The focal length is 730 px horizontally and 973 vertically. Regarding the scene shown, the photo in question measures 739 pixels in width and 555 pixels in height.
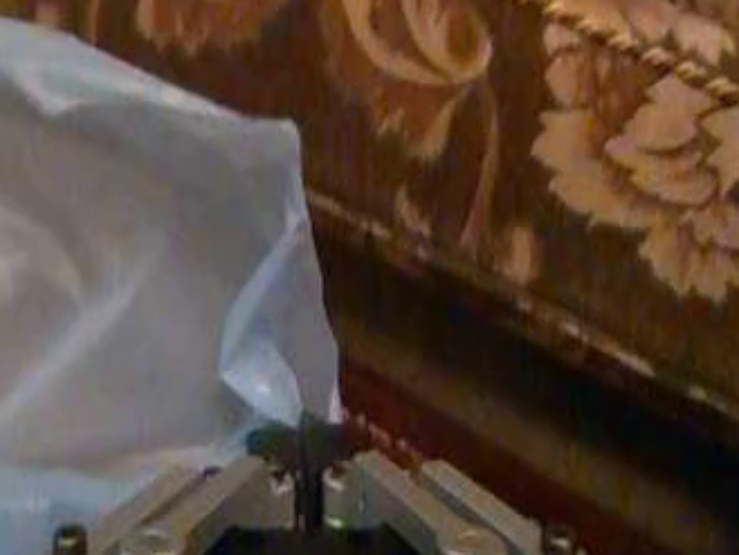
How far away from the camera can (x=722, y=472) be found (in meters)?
0.683

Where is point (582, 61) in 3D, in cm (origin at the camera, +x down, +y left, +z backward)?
(-12.0, -15.3, -56.0)

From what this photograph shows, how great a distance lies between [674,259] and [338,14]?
0.278 metres

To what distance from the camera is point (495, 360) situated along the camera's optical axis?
0.677 m

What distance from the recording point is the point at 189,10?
21.74 inches

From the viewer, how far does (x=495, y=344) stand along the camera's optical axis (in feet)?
2.206

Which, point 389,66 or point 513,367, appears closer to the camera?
point 389,66

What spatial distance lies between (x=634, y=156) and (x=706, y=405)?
14.6cm

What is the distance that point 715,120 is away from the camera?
1.853ft

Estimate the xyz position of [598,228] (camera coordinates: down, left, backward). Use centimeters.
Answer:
(-2.8, -16.2, -56.2)

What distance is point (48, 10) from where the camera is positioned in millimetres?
552

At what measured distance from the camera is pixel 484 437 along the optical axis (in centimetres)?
69.7

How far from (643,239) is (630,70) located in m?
0.093

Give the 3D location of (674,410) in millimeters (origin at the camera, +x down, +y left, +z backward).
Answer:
(72, -221, -590)

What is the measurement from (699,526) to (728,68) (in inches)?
11.83

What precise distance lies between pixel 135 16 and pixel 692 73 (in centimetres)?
42.0

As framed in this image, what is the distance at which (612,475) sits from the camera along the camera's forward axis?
692 mm

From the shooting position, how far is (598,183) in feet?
1.840

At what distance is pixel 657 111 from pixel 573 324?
13.0cm

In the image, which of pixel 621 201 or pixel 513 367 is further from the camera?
pixel 513 367
